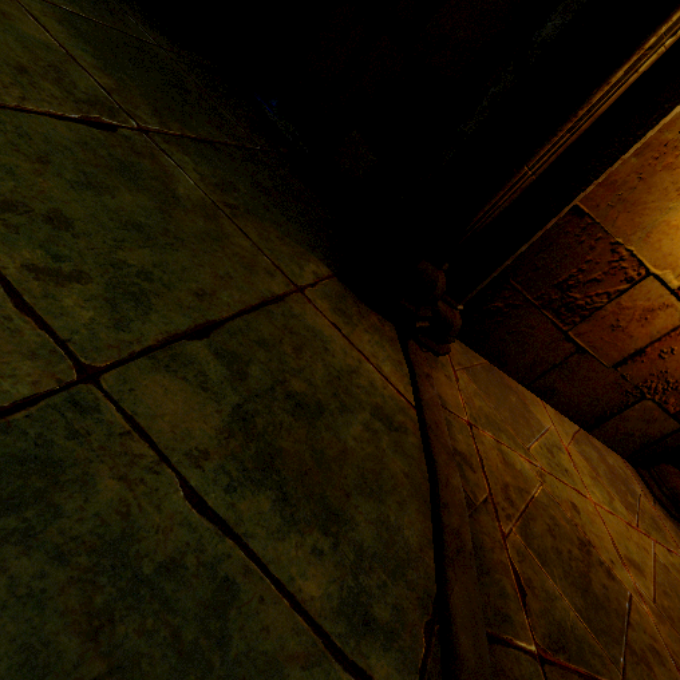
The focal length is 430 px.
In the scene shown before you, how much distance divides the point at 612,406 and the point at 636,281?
1.17m

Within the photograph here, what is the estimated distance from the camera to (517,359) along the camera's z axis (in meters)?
3.32

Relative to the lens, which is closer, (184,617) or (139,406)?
(184,617)

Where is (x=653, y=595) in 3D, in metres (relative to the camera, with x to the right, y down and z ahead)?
(1.75, 1.43, 2.45)

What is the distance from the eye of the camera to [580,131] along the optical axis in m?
2.15

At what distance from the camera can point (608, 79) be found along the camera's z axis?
75.0 inches

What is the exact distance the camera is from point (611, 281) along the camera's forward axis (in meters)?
2.92

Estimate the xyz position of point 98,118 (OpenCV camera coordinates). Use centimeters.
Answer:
(-109, -99, 190)

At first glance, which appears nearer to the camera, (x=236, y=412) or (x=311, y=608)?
(x=311, y=608)

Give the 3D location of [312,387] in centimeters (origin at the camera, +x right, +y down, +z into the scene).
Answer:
(-11, 18, 160)

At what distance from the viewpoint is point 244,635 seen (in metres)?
0.88

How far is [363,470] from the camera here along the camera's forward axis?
4.82 feet

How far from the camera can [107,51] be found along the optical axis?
247cm

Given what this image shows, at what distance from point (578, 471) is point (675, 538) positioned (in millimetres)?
1179

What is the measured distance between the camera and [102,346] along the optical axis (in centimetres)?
113

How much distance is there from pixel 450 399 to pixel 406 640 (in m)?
1.47

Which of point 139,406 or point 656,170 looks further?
point 656,170

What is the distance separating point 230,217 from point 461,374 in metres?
1.72

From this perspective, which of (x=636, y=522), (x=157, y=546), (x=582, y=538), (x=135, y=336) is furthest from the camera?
(x=636, y=522)

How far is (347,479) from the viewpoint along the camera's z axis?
4.55 ft

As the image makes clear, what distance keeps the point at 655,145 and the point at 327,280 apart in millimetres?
1964

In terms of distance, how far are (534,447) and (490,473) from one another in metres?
0.77

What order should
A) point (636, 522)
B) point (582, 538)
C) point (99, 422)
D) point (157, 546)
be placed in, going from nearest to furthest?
point (157, 546) < point (99, 422) < point (582, 538) < point (636, 522)
